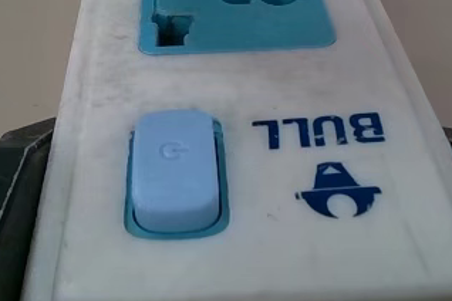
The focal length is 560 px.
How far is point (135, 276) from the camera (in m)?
0.062
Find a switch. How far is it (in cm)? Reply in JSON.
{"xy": [172, 171], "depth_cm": 6.9}
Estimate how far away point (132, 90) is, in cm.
8.3
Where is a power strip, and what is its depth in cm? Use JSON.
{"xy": [236, 127], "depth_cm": 7.7}
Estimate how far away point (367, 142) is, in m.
0.074
